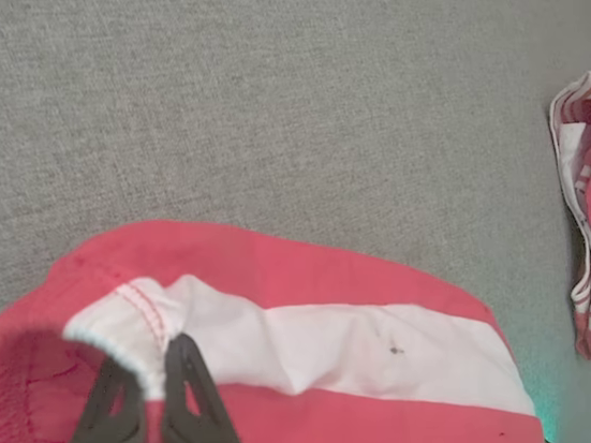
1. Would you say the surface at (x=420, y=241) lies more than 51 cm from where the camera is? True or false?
False
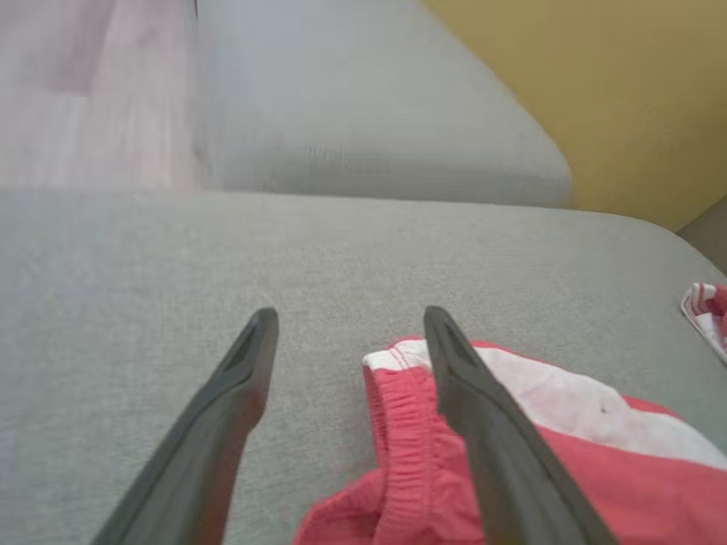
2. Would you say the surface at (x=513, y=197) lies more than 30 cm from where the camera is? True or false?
True
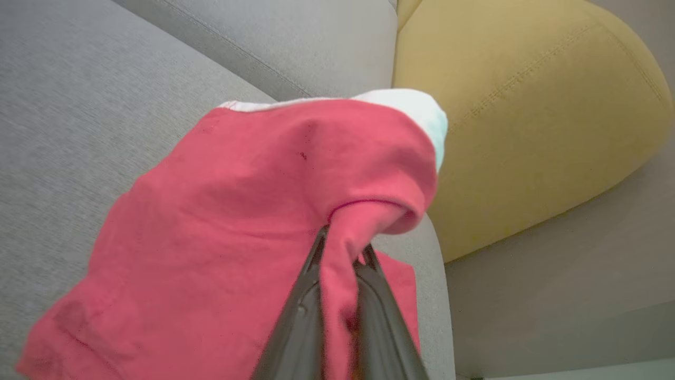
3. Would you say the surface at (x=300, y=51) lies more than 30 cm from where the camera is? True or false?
True
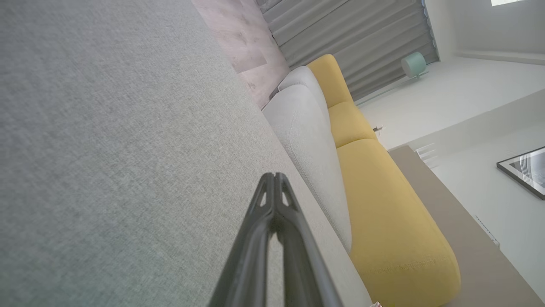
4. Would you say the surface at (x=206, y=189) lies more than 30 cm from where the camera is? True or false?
False
